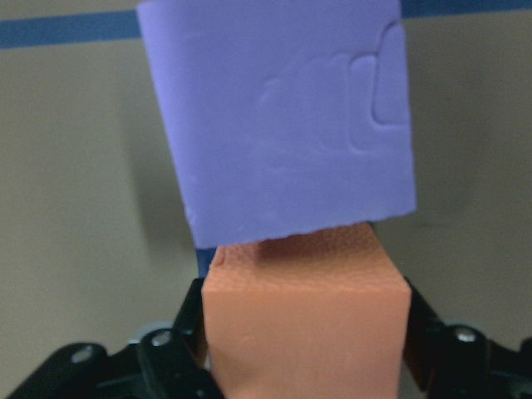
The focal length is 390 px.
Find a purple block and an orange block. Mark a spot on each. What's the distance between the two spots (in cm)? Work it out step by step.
Purple block: pixel (278, 125), depth ≈ 9.2 cm
Orange block: pixel (303, 333), depth ≈ 10.9 cm
Offset in the image plane ≈ 5.6 cm
Depth offset = 10.9 − 9.2 = 1.7 cm
Straight-line distance = √(offset in the image plane² + depth offset²) = √(5.6² + 1.7²) = 5.9 cm
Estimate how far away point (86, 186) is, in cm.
16.0
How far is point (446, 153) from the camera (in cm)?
15.4
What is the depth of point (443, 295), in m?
0.17
